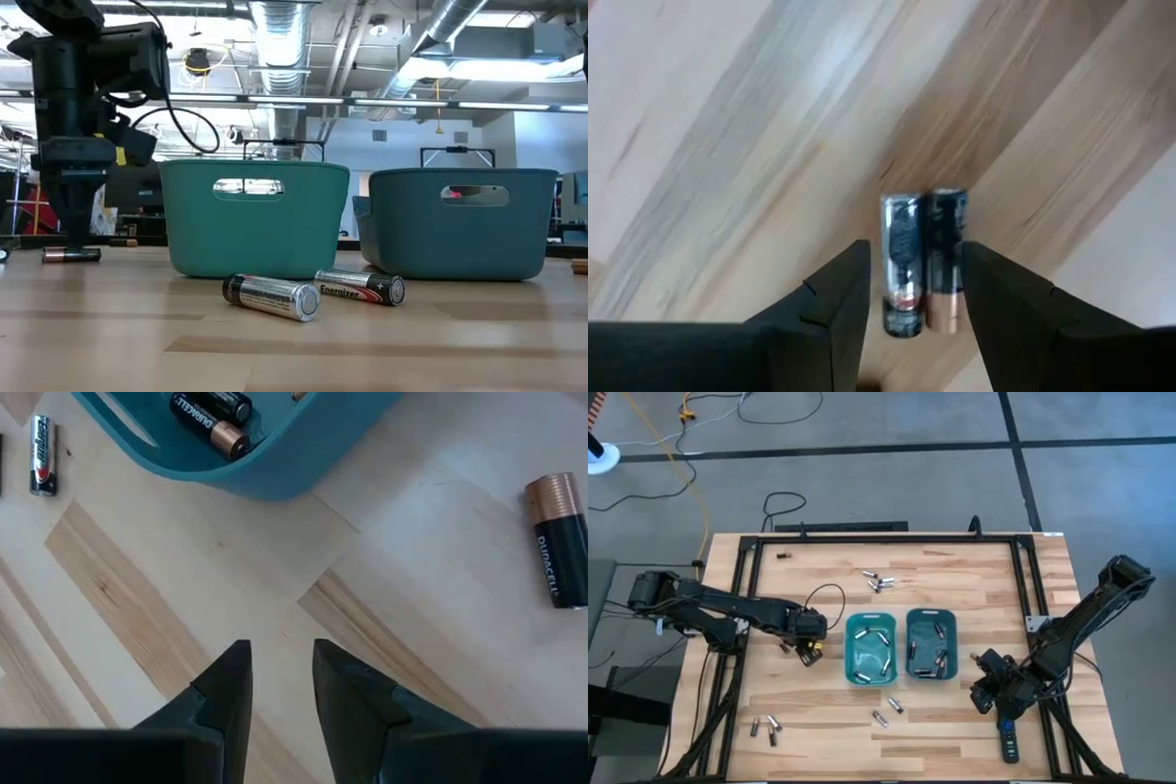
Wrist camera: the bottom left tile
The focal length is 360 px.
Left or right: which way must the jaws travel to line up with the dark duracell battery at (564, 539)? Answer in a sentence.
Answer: In the photo, the dark duracell battery at (564, 539) is found to the right of the gripper.
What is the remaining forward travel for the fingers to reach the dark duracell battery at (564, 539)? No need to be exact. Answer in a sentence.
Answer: Looking down the gripper's axis, the fingertips are behind the dark duracell battery at (564, 539) by 3 centimetres.
